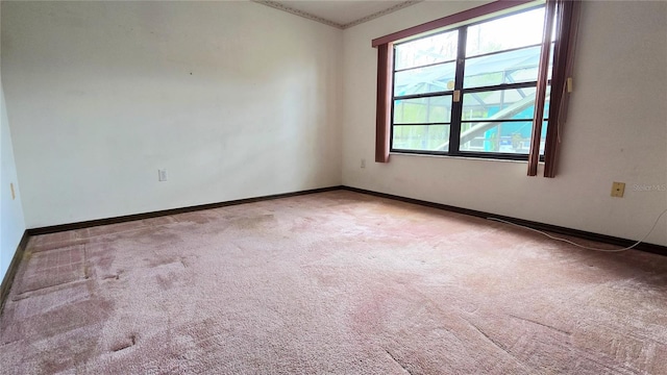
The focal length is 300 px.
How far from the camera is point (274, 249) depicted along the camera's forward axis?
2309mm

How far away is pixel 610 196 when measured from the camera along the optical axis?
2416mm

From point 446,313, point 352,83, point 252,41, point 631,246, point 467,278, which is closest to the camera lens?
point 446,313

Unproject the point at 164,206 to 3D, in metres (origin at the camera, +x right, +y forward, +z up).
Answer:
(-1.79, 3.21, -0.20)

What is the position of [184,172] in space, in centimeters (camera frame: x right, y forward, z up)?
(-161, 330, 16)

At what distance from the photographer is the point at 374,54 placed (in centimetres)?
402

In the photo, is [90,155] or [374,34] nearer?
[90,155]

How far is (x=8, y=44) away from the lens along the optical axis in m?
2.34

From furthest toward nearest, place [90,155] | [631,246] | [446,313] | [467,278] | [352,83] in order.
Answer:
1. [352,83]
2. [90,155]
3. [631,246]
4. [467,278]
5. [446,313]

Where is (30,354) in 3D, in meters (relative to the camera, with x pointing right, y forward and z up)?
(-1.20, 1.21, -0.66)

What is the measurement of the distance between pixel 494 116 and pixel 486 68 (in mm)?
492

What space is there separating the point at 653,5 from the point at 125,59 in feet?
13.8

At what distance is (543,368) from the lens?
115 centimetres

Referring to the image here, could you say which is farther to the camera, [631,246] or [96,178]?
[96,178]

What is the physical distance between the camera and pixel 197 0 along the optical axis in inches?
123

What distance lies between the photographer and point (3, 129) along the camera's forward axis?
2203 mm

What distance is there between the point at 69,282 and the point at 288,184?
263cm

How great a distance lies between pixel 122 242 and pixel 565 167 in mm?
3720

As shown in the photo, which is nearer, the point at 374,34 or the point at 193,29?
the point at 193,29

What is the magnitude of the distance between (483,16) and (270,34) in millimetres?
2354

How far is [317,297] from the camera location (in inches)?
64.1

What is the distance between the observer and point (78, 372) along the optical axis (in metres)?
1.12

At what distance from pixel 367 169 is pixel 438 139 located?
3.71 feet
